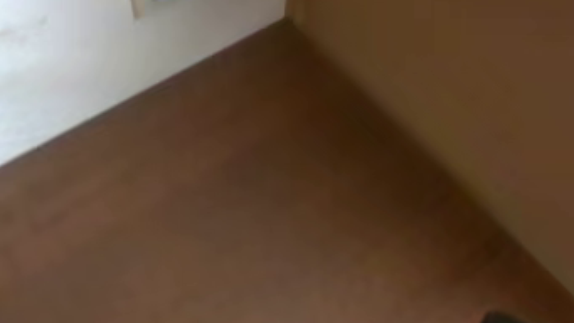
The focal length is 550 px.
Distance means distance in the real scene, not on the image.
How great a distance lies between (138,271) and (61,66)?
0.797ft

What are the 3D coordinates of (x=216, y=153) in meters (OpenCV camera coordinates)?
(-0.089, -0.009, 0.668)

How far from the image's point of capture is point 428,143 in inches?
27.11

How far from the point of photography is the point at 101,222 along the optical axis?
1.994ft

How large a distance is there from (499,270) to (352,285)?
158mm

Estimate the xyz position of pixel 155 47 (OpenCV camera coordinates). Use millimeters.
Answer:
(-162, -140, 652)

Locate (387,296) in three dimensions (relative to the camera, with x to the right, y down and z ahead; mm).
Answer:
(102, 141, 601)

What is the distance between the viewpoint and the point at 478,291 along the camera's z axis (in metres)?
0.616

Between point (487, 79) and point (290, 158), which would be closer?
point (487, 79)

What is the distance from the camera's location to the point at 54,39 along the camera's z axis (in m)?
0.536

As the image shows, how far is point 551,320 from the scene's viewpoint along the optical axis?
1.998 feet

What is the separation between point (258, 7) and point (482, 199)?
1.187 ft

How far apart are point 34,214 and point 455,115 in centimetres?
48.6

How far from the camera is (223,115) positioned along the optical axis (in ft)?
2.287

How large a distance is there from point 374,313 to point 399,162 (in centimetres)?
18.7

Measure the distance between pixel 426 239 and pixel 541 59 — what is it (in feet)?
0.749

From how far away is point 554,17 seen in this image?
47.4cm

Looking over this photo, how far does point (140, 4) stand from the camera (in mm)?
572

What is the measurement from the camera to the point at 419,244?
2.083ft

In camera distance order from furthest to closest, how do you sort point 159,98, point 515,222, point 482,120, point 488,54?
point 159,98 → point 515,222 → point 482,120 → point 488,54

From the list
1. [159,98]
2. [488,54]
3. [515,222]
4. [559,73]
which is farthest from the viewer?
[159,98]

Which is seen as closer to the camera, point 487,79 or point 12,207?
point 487,79
